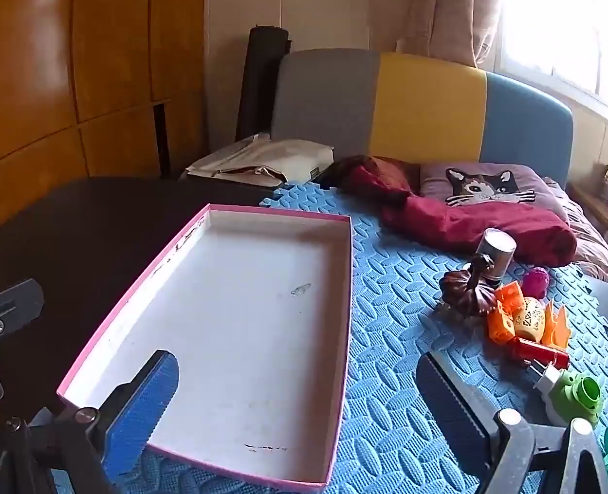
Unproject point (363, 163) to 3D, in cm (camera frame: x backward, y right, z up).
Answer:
(-65.3, 13.6, 19.0)

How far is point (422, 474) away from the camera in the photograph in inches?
5.51

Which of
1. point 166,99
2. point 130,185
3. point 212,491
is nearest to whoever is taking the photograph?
point 212,491

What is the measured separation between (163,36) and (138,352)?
1313mm

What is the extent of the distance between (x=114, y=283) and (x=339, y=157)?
857 mm

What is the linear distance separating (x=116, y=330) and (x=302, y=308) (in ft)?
0.551

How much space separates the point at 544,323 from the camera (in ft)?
0.724

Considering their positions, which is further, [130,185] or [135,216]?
[130,185]

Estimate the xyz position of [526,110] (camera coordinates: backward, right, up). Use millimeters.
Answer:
(-722, 752, 475)

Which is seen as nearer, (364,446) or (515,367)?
(364,446)

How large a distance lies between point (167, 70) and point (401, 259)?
1.266 meters

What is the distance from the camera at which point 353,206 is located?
18.35 inches

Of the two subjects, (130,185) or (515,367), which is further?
(130,185)

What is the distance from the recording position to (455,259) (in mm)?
352

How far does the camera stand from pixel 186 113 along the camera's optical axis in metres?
1.246

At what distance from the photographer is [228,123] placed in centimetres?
140.6

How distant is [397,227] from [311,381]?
10.01 inches

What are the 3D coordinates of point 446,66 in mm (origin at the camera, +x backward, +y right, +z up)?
(-794, 480, 617)

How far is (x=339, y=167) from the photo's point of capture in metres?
0.817

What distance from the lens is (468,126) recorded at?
815 mm

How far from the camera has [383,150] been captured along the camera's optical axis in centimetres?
94.2

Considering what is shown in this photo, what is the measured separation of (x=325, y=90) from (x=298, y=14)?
0.484 meters

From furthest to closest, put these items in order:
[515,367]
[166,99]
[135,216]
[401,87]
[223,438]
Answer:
[166,99], [401,87], [135,216], [515,367], [223,438]
